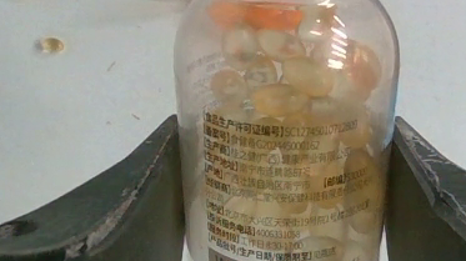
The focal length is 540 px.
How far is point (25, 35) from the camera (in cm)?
35.0
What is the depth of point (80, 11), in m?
0.353
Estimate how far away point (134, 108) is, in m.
0.337
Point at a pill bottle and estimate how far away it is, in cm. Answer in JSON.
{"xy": [285, 54], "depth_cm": 10.2}
